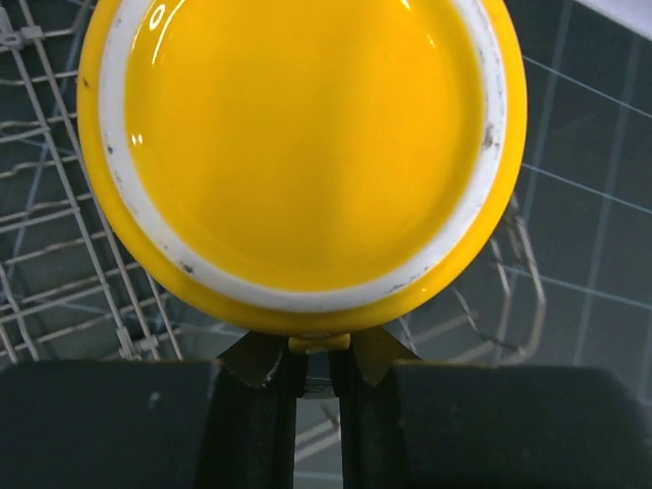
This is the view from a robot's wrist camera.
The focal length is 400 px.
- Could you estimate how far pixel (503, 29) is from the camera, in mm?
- It's about 82 mm away.
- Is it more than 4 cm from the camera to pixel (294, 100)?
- Yes.
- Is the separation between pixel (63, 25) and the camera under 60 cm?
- Yes.
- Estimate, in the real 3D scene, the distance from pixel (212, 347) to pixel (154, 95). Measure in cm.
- About 25.9 cm, straight-line.
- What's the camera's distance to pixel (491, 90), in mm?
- About 83 mm from the camera.
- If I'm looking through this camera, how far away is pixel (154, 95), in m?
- Approximately 0.084 m.
